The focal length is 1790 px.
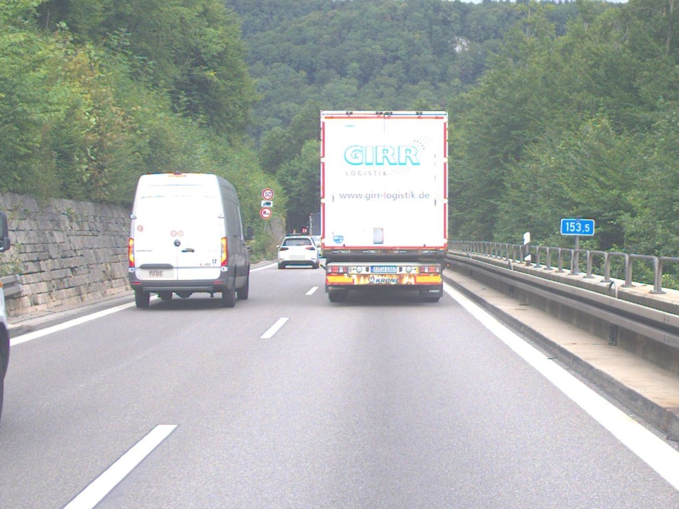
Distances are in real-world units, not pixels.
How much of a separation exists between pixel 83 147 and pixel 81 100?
4.25 feet

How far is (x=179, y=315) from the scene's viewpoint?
31.4 m

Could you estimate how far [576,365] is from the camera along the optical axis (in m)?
20.0

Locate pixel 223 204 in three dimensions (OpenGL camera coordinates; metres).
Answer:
(-2.17, 0.93, -33.53)

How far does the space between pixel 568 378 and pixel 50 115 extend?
17465mm

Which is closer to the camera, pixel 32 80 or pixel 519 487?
pixel 519 487

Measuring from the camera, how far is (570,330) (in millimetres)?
24298

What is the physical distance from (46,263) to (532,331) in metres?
11.2

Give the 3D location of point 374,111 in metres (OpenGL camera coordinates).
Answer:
(0.69, 2.78, -35.00)

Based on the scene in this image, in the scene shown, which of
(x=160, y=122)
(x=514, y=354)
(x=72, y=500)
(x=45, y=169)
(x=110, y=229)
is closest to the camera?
(x=72, y=500)

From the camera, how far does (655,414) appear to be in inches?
567

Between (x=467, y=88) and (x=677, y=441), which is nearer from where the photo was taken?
(x=677, y=441)

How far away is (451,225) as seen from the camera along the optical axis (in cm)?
3500

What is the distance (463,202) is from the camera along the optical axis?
35095mm

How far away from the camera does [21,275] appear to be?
102 ft

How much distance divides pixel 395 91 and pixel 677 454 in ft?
76.0

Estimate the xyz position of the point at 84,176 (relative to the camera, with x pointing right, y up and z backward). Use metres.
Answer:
(-5.77, 1.75, -40.71)

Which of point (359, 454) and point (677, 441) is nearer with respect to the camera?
point (359, 454)

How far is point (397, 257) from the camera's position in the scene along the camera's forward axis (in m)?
38.9

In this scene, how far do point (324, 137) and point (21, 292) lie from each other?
760 cm

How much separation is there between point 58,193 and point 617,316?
1786 cm

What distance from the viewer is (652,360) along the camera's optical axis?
1899 centimetres

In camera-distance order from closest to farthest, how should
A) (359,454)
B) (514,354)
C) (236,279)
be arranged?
(359,454)
(514,354)
(236,279)
